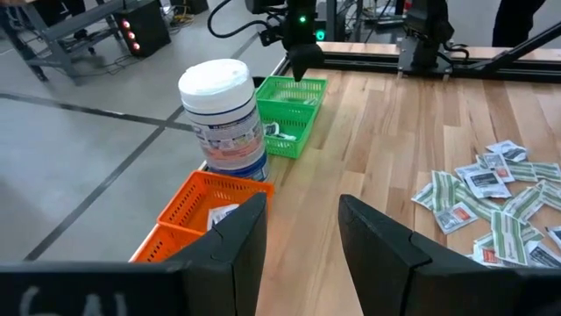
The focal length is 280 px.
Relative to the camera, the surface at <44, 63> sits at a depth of 309.1 centimetres.
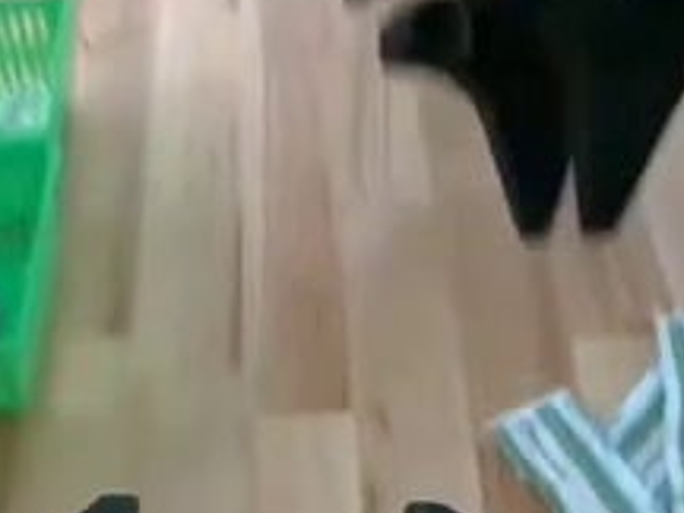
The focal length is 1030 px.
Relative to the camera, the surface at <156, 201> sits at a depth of 50.3 centimetres.
